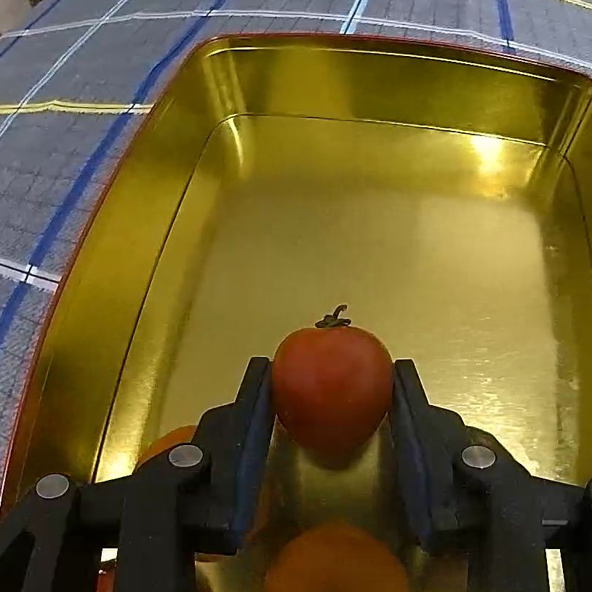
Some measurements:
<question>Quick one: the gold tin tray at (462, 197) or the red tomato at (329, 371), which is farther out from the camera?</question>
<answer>The gold tin tray.</answer>
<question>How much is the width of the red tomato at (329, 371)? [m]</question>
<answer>Around 0.033 metres.</answer>
